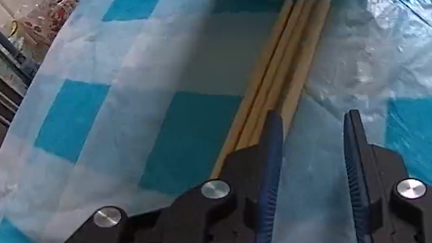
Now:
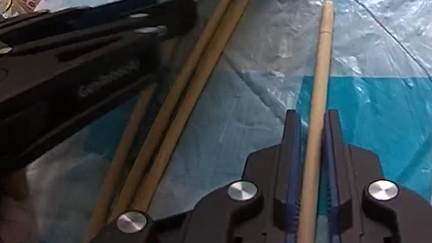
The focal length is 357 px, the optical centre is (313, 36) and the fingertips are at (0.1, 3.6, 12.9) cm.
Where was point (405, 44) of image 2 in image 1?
out of view
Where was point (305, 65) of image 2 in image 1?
[387, 87]
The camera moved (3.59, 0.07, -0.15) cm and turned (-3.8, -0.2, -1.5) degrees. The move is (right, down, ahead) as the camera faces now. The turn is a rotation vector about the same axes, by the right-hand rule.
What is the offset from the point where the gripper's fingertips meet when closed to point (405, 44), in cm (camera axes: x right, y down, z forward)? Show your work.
In image 1: out of view, so can't triangulate
Estimated depth: about 14.8 cm
Right of the camera = (x - centre x) * depth / focal length = (405 - 313) * 14.8 / 357 = 3.8 cm
Down from the camera = (y - centre y) * depth / focal length = (44 - 36) * 14.8 / 357 = 0.3 cm
Offset = (right, down, depth) - fingertips = (3.8, 0.3, 14.8) - (0.1, 3.6, 12.9) = (3.7, -3.3, 1.9) cm
Is that point where the fingertips would close? no
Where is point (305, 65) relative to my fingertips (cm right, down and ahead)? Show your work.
In image 1: (387, 87)
Lens distortion: small
Corrected for the turn = (387, 87) rotated by (3.8, 0.2, 1.5) degrees = (387, 65)
Shift in x = 387 - 305 = 82 px
Pixels from centre = 387 - 313 = 74 px
Depth = (focal length * move right - pixels from centre * move ahead) / shift = (357 * 3.59 - 74 * (-0.15)) / 82 = (1281.63 - (-11.1)) / 82 = 1292.73 / 82 = 15.8 cm
Right of the camera = (x - centre x) * depth / focal length = (305 - 313) * 15.8 / 357 = -0.4 cm
Down from the camera = (y - centre y) * depth / focal length = (65 - 36) * 15.8 / 357 = 1.3 cm
Offset = (right, down, depth) - fingertips = (-0.4, 1.3, 15.8) - (0.1, 3.6, 12.9) = (-0.5, -2.3, 2.9) cm
Is that point where the fingertips would close? no
